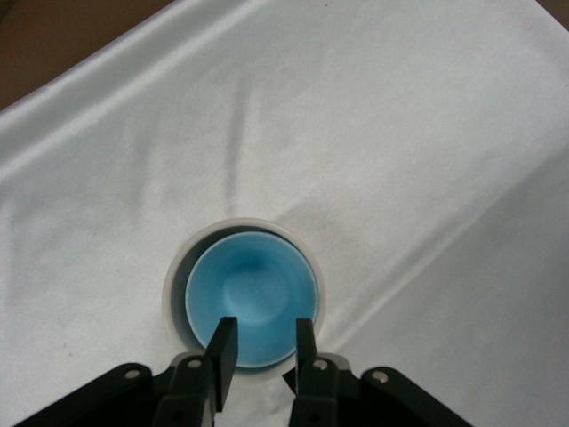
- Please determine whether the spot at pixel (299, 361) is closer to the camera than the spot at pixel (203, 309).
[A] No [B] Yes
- B
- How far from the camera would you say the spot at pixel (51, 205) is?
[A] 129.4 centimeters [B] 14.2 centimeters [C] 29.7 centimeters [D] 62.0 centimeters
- C
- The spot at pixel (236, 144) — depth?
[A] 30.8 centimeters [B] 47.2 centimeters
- A
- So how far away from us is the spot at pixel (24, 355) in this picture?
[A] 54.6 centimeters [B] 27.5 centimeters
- B
